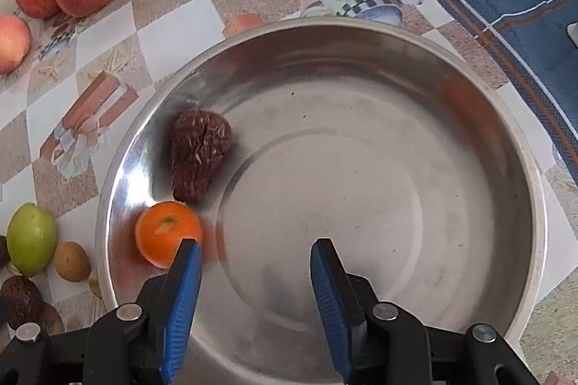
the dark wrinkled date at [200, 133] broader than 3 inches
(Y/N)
N
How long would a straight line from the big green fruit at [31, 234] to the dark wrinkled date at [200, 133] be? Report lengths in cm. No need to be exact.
14 centimeters
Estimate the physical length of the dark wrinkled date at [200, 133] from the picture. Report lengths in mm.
49 millimeters
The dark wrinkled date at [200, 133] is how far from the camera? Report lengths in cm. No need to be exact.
18 centimeters
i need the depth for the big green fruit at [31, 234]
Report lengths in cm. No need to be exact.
19 centimeters
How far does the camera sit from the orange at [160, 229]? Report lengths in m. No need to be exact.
0.17 meters
